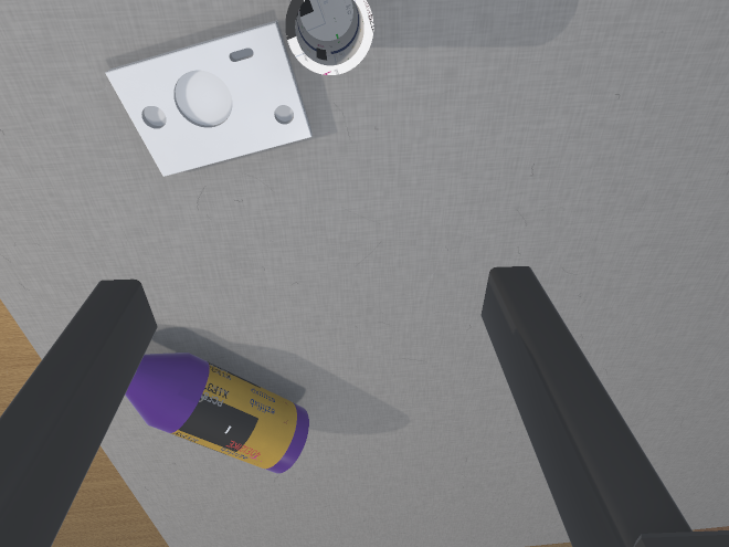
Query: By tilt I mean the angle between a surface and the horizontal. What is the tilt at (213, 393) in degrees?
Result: 69 deg
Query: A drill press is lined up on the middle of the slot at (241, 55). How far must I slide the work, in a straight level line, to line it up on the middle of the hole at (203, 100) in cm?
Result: 4 centimeters
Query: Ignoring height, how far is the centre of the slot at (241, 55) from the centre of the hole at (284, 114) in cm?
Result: 4 centimeters
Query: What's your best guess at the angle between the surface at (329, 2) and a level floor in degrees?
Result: 0 deg
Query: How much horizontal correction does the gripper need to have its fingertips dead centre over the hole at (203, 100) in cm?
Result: 7 centimeters
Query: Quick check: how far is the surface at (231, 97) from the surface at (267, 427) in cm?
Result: 28 centimeters
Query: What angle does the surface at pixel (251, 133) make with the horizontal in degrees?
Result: 0 deg
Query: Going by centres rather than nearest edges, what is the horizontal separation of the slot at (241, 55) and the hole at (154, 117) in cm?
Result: 7 centimeters
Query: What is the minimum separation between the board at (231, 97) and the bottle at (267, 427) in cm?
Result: 15 centimeters
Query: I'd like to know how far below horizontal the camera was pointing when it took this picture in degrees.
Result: 51 deg
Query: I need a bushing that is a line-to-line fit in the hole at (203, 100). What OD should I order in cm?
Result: 3 centimeters
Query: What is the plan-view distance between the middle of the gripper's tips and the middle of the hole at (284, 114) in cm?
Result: 2 centimeters
